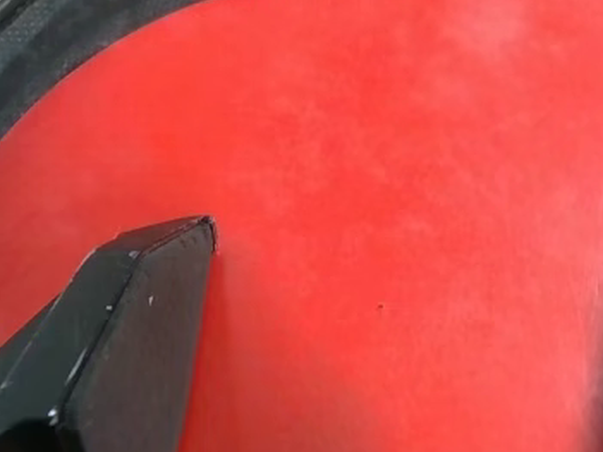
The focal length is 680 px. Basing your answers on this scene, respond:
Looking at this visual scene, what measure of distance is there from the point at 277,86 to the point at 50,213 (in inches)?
1.74

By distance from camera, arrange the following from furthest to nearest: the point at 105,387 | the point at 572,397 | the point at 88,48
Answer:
the point at 88,48 → the point at 572,397 → the point at 105,387

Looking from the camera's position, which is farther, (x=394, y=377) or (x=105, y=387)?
(x=394, y=377)

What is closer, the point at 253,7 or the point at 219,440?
the point at 219,440

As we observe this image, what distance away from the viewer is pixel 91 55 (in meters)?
0.133

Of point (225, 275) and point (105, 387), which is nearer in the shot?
point (105, 387)

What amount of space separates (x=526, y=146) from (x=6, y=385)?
87mm

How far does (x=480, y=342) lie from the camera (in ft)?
0.325

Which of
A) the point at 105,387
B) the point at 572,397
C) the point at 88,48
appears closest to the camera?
the point at 105,387

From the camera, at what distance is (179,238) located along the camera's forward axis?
95 millimetres

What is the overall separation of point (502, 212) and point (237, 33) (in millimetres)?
62

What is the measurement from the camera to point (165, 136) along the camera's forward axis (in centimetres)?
12.1

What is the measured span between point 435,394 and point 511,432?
0.45 inches

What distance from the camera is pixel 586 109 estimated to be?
0.390 ft

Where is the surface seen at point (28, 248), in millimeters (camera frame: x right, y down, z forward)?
(-41, 3, 111)

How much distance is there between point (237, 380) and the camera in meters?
0.100

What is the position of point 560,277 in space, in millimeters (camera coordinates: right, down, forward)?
(40, 8, 103)

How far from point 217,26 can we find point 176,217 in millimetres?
44

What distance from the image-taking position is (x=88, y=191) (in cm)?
11.6

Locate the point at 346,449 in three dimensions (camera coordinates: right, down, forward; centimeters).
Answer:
(0.6, 3.0, 9.4)

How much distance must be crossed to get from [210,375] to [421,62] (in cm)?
6.9

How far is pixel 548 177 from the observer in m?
0.112

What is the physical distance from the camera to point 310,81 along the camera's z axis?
12.7 centimetres
